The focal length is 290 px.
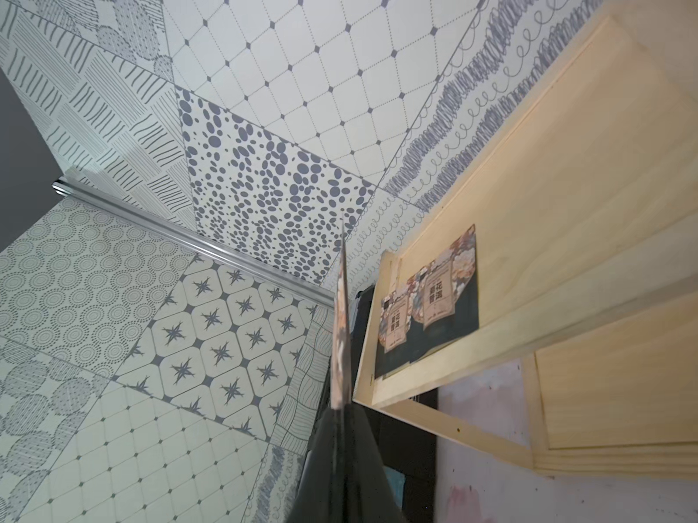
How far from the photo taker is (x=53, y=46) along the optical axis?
419mm

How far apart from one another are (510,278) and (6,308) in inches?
33.78

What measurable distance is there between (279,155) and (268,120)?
58mm

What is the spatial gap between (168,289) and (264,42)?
1.813 ft

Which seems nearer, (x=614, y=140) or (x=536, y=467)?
(x=614, y=140)

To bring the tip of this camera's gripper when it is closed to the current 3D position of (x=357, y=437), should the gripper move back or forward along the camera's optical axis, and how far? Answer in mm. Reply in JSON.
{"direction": "back", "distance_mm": 18}

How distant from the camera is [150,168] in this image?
0.581 metres

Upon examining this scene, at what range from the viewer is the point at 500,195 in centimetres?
21.0

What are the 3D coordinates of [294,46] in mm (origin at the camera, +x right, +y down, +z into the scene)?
(-65, -238, 340)

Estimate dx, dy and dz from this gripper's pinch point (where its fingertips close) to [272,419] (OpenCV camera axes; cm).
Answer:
(-16.5, 27.0, 53.7)

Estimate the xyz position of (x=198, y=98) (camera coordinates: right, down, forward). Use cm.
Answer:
(-22.7, -22.9, 42.8)

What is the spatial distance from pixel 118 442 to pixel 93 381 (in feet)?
0.395

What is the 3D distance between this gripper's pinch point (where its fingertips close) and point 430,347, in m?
0.138

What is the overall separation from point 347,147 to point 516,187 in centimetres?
28.2

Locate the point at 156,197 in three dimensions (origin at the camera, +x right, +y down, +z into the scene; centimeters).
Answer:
(-44.3, -13.7, 65.4)

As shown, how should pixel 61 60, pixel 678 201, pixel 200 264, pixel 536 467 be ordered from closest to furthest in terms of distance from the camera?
pixel 678 201
pixel 536 467
pixel 61 60
pixel 200 264

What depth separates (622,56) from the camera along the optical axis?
15.2 centimetres

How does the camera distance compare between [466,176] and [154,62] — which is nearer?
[466,176]

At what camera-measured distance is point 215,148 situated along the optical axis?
49.6 centimetres

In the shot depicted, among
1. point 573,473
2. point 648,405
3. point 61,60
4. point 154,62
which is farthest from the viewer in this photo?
point 61,60

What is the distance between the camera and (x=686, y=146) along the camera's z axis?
109 mm

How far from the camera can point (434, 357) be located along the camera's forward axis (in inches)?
8.26

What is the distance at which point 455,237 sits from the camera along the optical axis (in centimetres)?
25.4

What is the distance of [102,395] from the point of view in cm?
54.9

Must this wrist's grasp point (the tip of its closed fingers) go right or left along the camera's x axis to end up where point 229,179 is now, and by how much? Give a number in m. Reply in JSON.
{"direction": "left", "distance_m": 0.227}

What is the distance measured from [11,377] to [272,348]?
0.467m

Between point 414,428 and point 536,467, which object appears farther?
point 414,428
